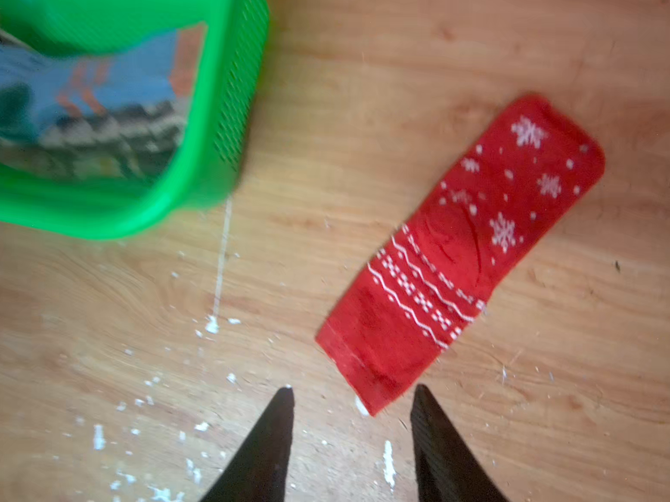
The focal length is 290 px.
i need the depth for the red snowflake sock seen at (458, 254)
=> 21.1 centimetres
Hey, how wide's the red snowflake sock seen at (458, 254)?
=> 7.9 centimetres
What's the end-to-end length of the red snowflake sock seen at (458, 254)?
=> 24.6 centimetres
